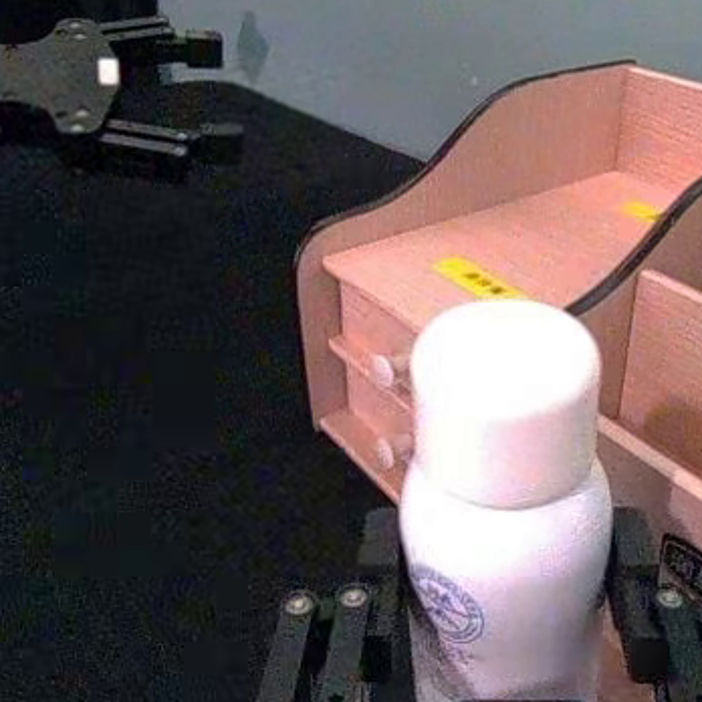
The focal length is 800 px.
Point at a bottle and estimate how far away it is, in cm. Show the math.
Position in the image: (507, 507)
Opposite edges: (399, 507), (609, 497)
Size in pixels = √((609 − 399)² + (507 − 497)²) = 210 px
True size ≈ 3.8 cm
Depth = focal length × true size / size in pixels = 800 × 3.8 / 210 = 14.5 cm
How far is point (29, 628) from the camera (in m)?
0.261
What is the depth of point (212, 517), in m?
0.306
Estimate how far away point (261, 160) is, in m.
0.661
